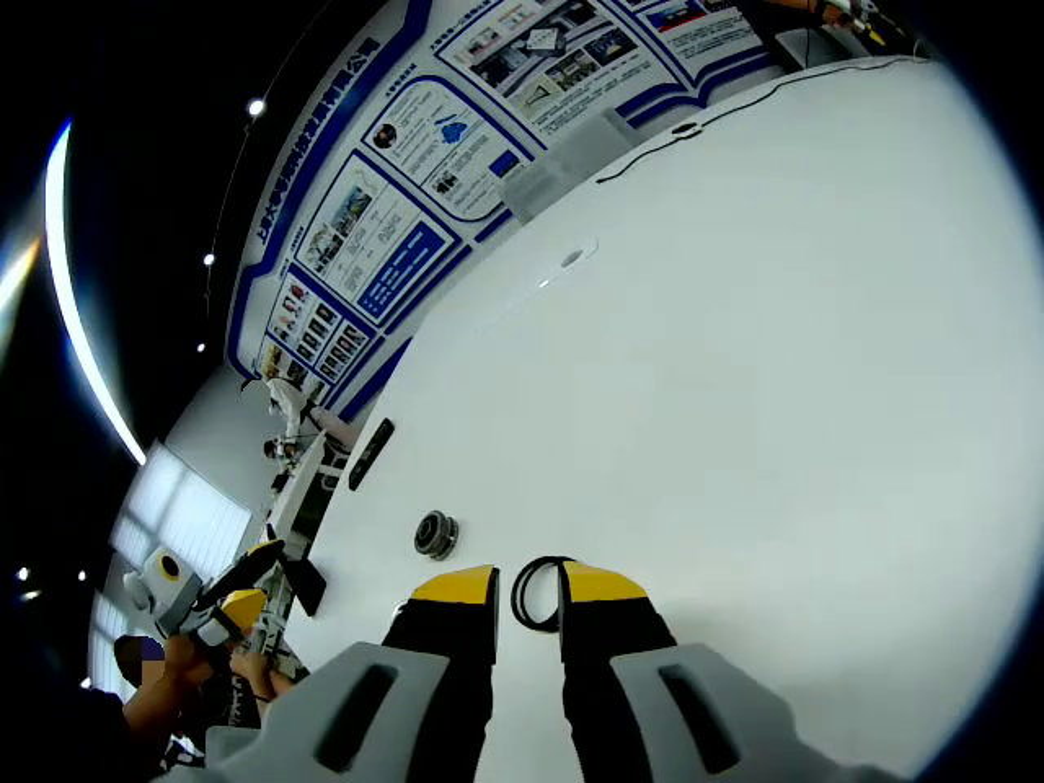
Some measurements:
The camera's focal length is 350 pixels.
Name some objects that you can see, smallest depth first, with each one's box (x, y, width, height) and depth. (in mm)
- black rubber ring: [511, 556, 63, 77]; 173 mm
- black metal cylindrical part: [414, 511, 44, 50]; 264 mm
- black remote control: [347, 418, 48, 73]; 619 mm
- blue and white poster: [364, 78, 165, 144]; 1587 mm
- blue and white poster: [295, 153, 160, 170]; 2164 mm

